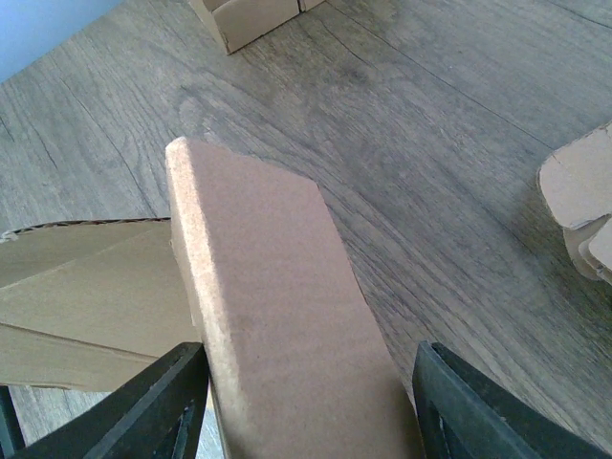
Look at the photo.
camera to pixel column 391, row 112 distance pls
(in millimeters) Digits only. 347
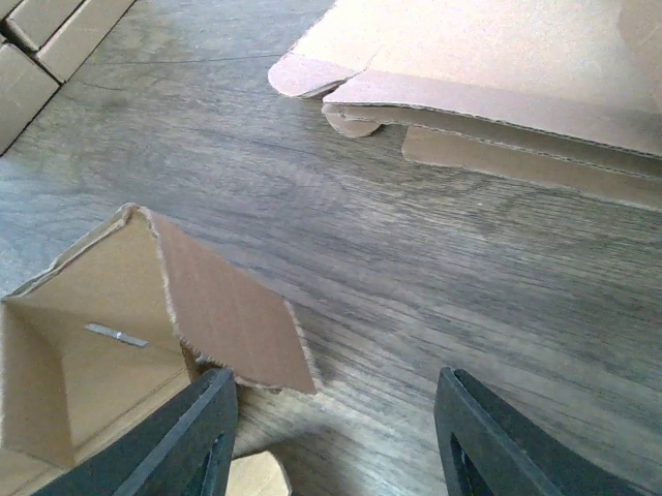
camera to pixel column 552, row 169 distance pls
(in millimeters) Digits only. 171
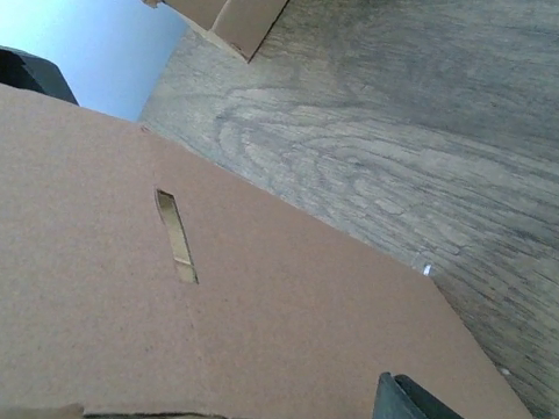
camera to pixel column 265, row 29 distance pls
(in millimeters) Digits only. 458
